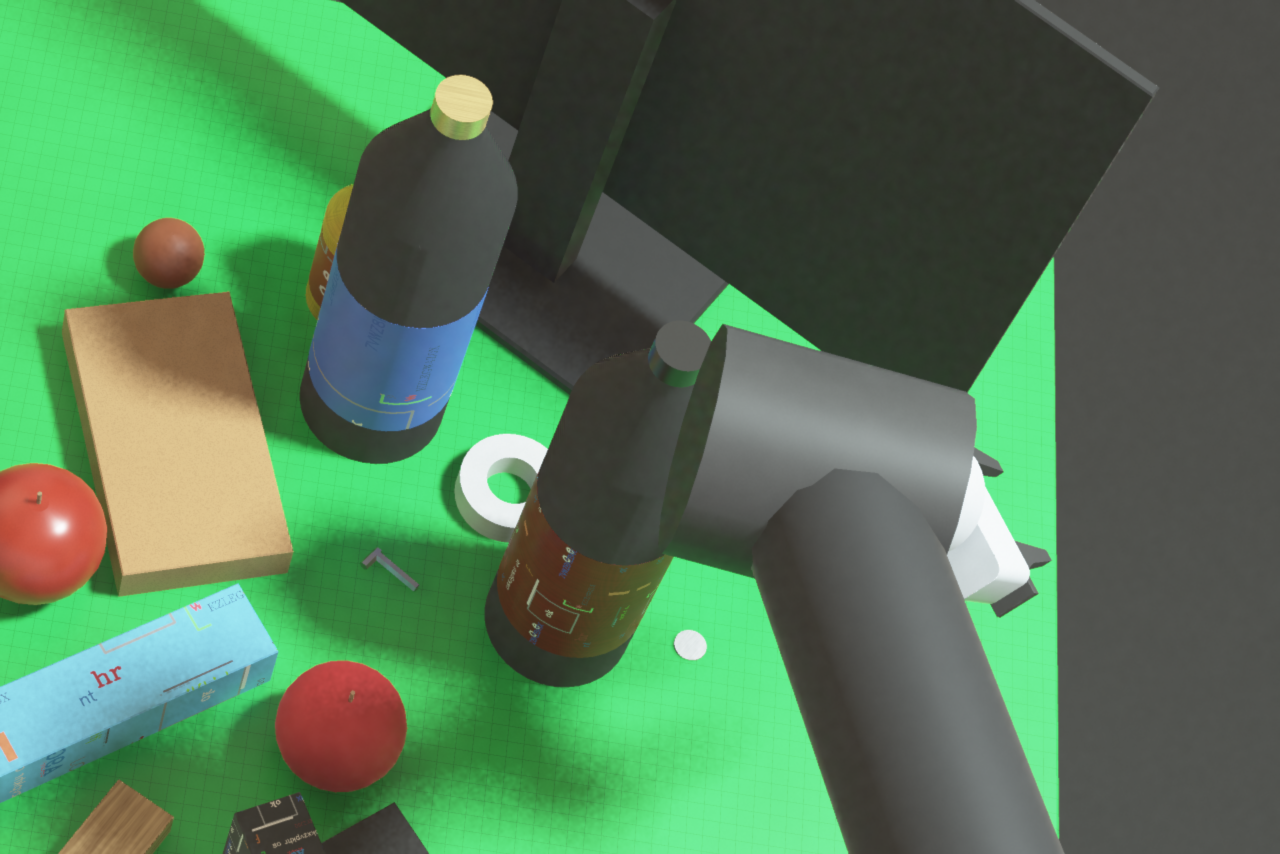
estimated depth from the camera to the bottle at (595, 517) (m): 1.6
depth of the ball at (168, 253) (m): 1.8
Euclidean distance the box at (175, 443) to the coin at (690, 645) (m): 0.3
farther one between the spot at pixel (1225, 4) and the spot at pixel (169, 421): spot at pixel (1225, 4)
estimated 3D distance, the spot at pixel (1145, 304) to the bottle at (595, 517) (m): 1.5
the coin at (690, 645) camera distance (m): 1.8
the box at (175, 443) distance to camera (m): 1.8
